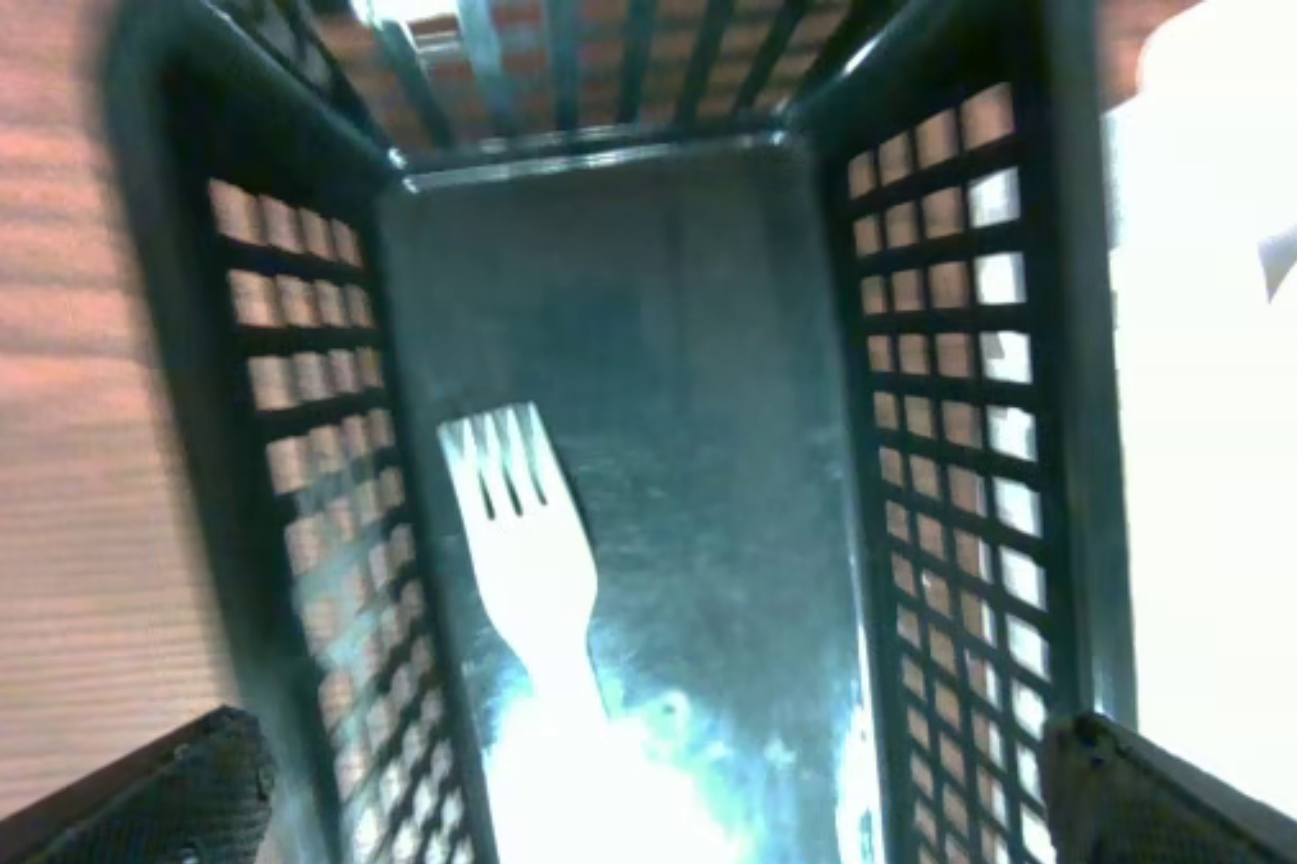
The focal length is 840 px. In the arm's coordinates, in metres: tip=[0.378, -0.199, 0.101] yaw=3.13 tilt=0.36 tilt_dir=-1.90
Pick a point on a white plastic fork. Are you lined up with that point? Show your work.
White plastic fork: pixel (524, 526)
Where the gripper would land: (591, 553)
Gap right in the image ≈ -0.016 m
Gap up in the image ≈ 0.007 m
Image right, in the arm's axes = (cos(yaw), sin(yaw)) = (cos(3.13), sin(3.13)) = (-1.000, 0.012)
Image up, in the arm's axes = (-sin(yaw), cos(yaw)) = (-0.012, -1.000)
Move = gap right · image right + gap up · image up = -0.016 · (-1.000, 0.012) + 0.007 · (-0.012, -1.000) = (0.016, -0.007) m
Target = tip + move = (0.378, -0.199) + (0.016, -0.007) = (0.394, -0.206) m
Length of the move = √(0.016² + (-0.007)²) = 0.017 m
Lined up (within 0.02 m)? 0.017 < 0.02, so yes
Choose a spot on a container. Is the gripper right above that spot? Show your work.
Container: pixel (752, 255)
Where the gripper would land: (591, 553)
Gap right in the image ≈ 0.037 m
Gap up in the image ≈ 0.071 m
Image right, in the arm's axes = (cos(yaw), sin(yaw)) = (cos(3.13), sin(3.13)) = (-1.000, 0.012)
Image up, in the arm's axes = (-sin(yaw), cos(yaw)) = (-0.012, -1.000)
Move = gap right · image right + gap up · image up = 0.037 · (-1.000, 0.012) + 0.071 · (-0.012, -1.000) = (-0.038, -0.071) m
Target = tip + move = (0.378, -0.199) + (-0.038, -0.071) = (0.340, -0.270) m
Length of the move = √((-0.038)² + (-0.071)²) = 0.081 m
Lined up (within 0.02 m)? 0.081 ≥ 0.02, so no
